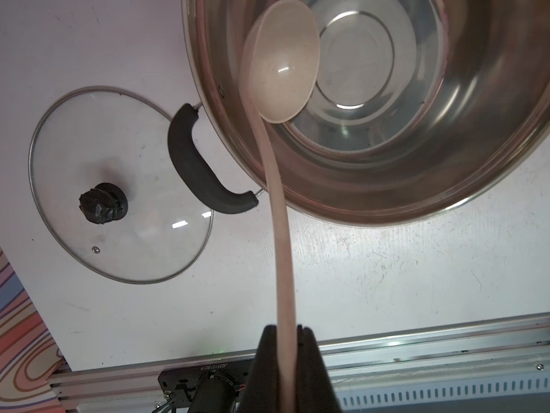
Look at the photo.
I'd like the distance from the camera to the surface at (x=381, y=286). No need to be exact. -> The surface at (x=381, y=286) has a depth from the camera of 34 cm.
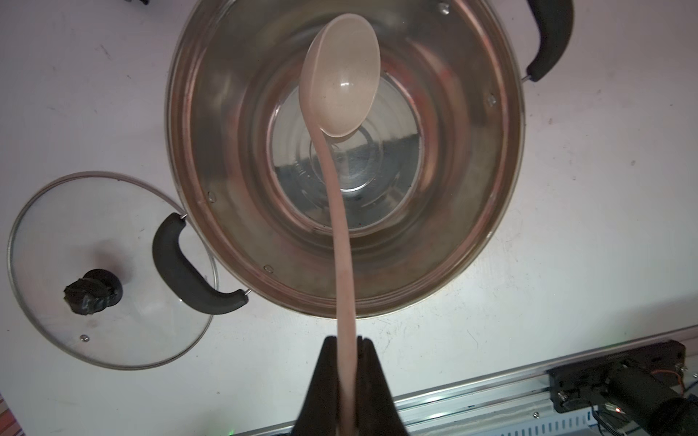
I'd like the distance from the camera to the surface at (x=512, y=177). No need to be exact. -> The surface at (x=512, y=177) has a depth from the camera of 20 cm.
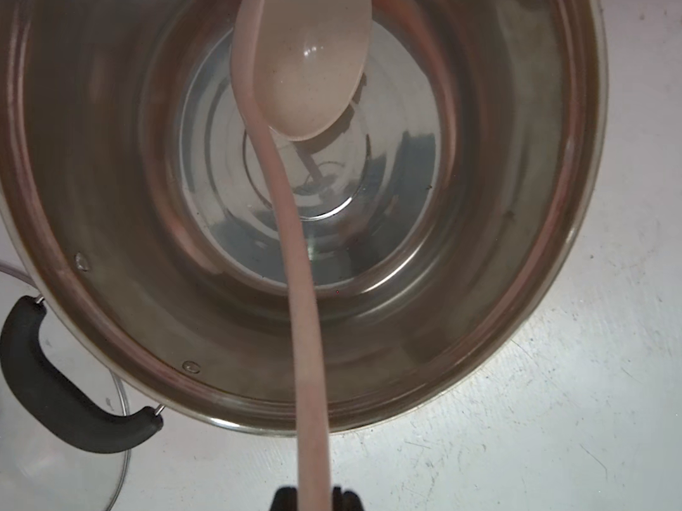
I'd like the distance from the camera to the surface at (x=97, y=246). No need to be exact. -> The surface at (x=97, y=246) has a depth from the camera of 22 cm.
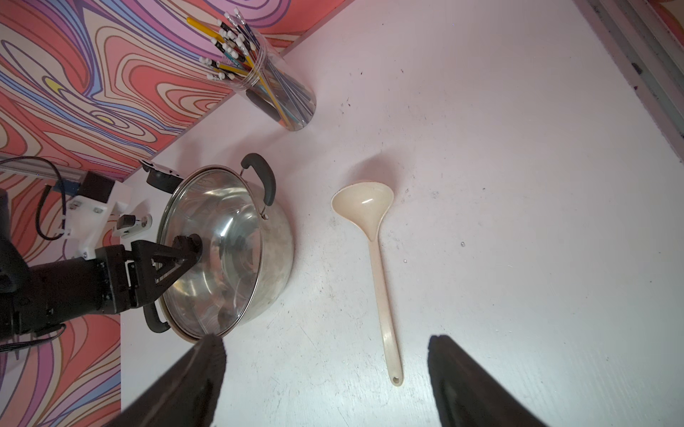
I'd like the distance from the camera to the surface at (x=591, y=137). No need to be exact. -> The surface at (x=591, y=137) has a depth from the camera of 28 cm.
